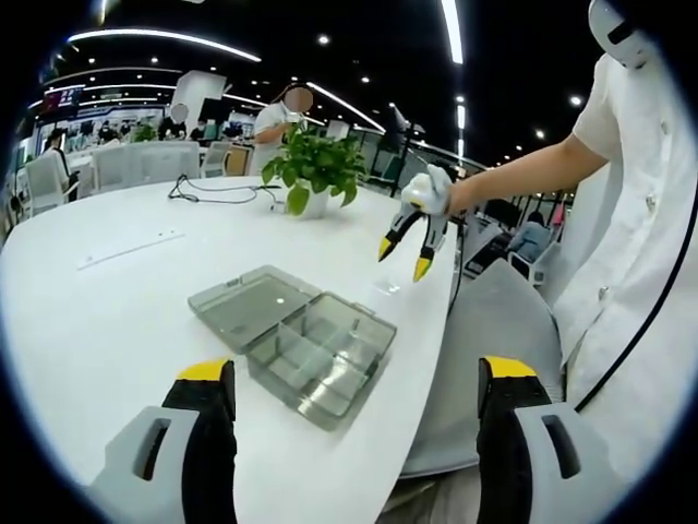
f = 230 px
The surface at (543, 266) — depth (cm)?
Estimated at 172.5 cm.
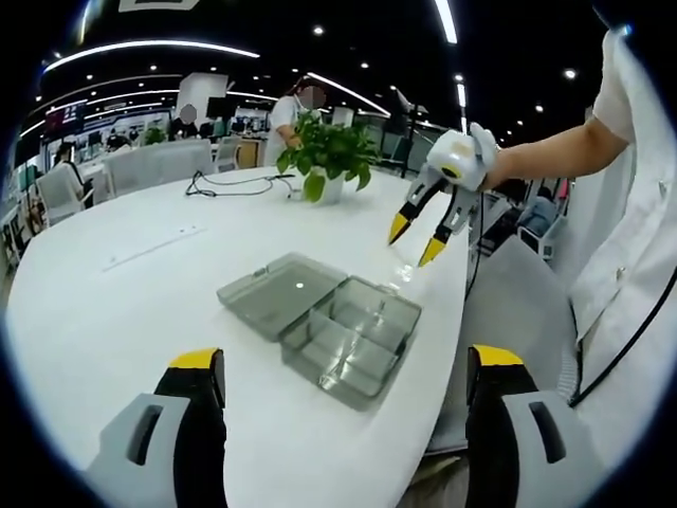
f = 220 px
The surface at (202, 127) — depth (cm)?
Estimated at 288.6 cm.
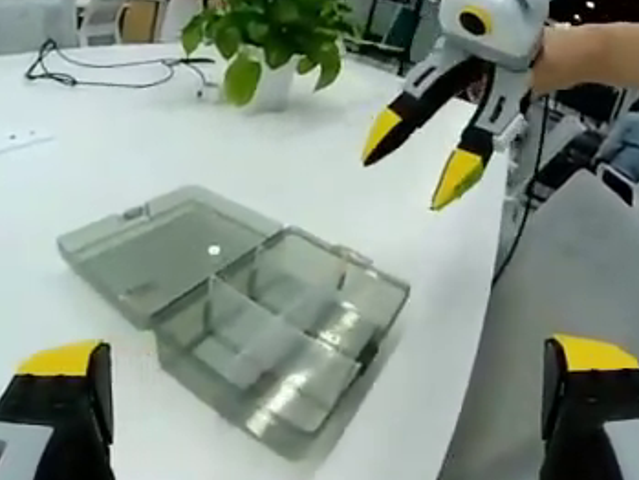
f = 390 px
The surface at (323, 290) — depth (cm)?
Estimated at 33.6 cm.
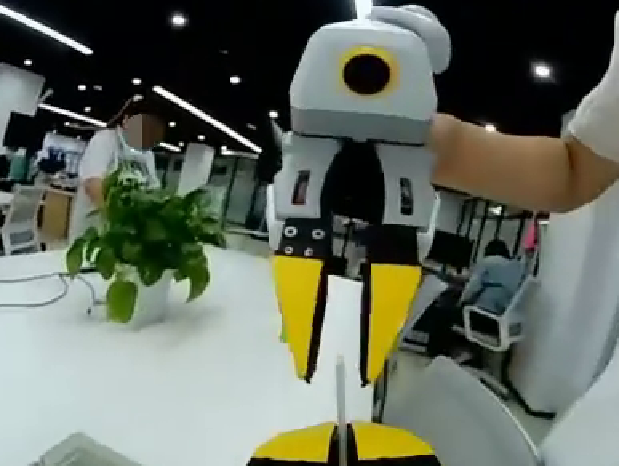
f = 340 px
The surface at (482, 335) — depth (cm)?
Estimated at 206.5 cm.
